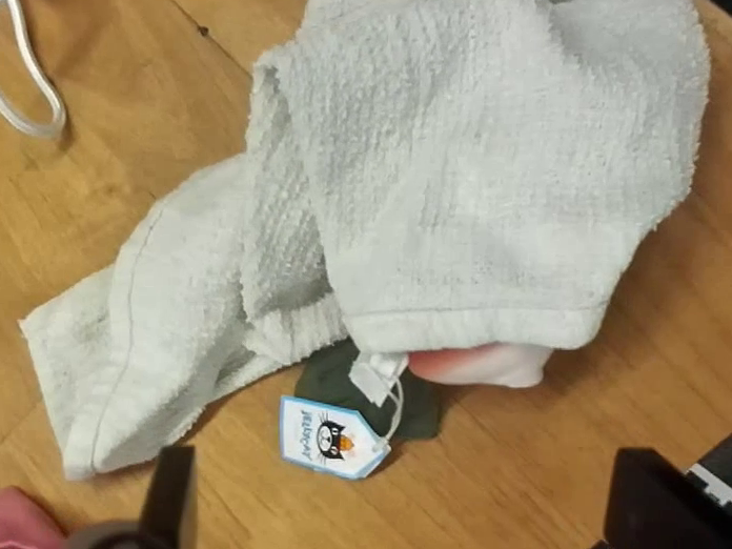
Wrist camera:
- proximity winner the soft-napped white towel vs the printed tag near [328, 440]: The soft-napped white towel
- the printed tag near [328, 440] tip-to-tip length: 5.1 centimetres
